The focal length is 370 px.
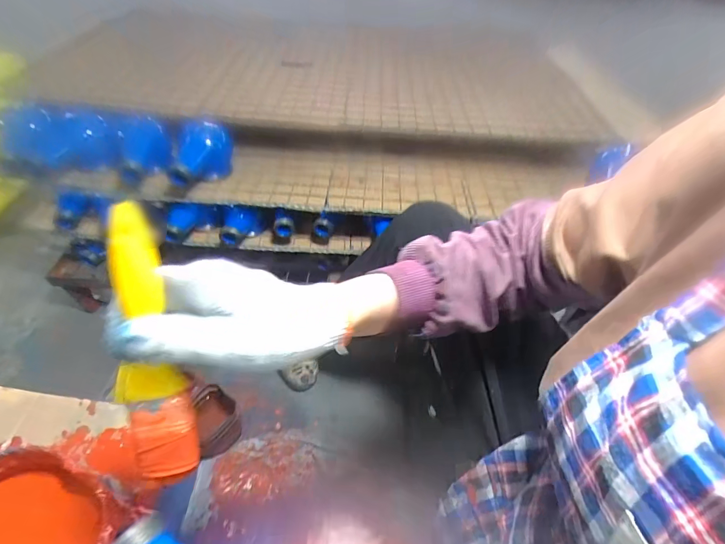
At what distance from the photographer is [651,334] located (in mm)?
203

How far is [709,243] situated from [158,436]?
1.081ft

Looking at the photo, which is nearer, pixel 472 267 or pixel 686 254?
pixel 686 254

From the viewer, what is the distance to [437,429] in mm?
708

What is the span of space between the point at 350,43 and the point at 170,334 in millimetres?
497

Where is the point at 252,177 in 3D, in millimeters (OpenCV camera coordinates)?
(-212, -183, 722)

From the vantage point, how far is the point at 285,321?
0.246 metres

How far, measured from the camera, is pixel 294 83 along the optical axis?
76.0 centimetres

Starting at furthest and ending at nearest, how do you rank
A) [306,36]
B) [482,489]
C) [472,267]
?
[306,36] > [482,489] > [472,267]

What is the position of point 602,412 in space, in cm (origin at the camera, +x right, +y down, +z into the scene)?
(13.3, 7.8, 20.6)

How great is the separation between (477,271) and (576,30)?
101.7 cm

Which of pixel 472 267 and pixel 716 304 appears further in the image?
pixel 472 267

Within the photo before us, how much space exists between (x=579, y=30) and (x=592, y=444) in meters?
1.129

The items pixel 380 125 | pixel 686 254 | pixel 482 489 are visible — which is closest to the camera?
pixel 686 254

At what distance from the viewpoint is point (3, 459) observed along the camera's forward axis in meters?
0.340

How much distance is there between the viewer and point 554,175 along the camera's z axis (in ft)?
2.336

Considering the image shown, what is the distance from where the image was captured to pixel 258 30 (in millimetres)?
629

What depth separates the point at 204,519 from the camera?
1.917 feet

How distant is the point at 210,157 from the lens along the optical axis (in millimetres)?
693

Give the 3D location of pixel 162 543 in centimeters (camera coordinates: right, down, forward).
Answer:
(-11.5, 15.7, 21.5)

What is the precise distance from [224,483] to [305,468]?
5.31 inches

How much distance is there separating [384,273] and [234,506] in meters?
0.528
